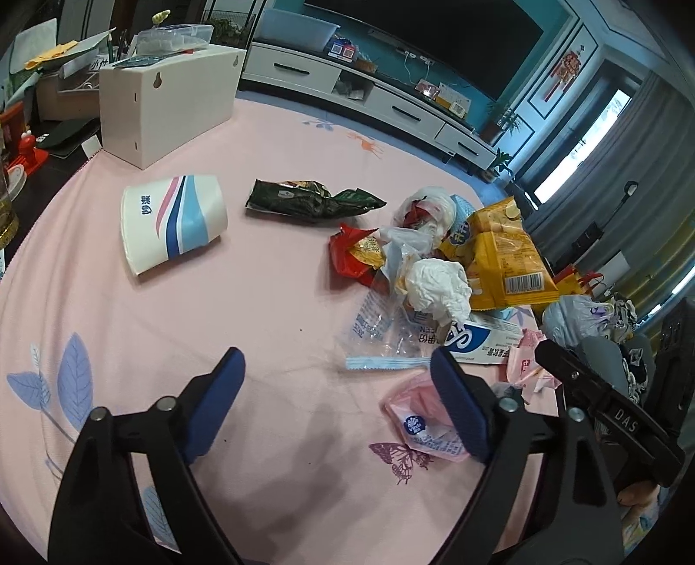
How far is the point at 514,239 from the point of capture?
22.2 centimetres

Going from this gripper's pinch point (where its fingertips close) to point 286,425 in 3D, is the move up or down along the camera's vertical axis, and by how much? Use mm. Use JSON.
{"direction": "down", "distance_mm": 63}

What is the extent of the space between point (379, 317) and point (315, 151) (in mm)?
268

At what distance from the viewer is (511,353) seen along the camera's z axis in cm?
25.4

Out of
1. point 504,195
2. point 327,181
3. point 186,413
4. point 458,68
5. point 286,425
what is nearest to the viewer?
point 186,413

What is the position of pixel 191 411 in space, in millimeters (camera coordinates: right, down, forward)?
(-45, 41, 66)

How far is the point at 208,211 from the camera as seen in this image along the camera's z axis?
17.9 cm

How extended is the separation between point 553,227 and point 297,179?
2.443 m

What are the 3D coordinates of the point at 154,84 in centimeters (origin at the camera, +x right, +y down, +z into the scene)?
(-17.6, -18.9, 15.9)

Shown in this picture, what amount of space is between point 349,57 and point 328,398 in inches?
74.74

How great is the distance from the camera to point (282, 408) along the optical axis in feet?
0.541

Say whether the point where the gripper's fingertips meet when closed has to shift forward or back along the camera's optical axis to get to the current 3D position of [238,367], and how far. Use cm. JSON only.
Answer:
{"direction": "back", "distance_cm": 2.9}

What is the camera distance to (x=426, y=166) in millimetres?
510

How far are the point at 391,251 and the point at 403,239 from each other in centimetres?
4.3

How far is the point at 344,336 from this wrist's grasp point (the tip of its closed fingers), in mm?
86

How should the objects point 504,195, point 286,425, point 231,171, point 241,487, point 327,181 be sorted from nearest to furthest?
1. point 241,487
2. point 286,425
3. point 231,171
4. point 327,181
5. point 504,195

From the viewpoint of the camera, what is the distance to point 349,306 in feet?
0.771

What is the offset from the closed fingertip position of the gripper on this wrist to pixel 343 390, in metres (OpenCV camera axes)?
(0.005, 0.048, 0.059)

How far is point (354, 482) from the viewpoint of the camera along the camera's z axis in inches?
5.89

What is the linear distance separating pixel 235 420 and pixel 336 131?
469 millimetres

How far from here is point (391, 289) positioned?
226 millimetres

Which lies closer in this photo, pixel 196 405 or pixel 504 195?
pixel 196 405

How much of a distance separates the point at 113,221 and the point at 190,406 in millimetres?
218

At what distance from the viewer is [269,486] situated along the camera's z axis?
130 mm

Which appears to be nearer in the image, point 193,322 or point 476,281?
point 193,322

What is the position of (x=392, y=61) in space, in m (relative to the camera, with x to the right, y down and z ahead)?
(0.403, -1.593, 1.433)
